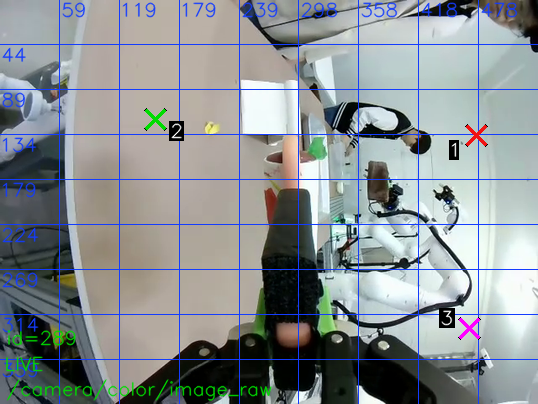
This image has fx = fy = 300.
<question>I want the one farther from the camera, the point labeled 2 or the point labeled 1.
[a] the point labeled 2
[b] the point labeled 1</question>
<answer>[b] the point labeled 1</answer>
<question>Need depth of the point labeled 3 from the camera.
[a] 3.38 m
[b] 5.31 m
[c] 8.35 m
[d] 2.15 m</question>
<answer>[a] 3.38 m</answer>
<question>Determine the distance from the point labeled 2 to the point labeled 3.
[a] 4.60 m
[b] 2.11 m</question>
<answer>[a] 4.60 m</answer>
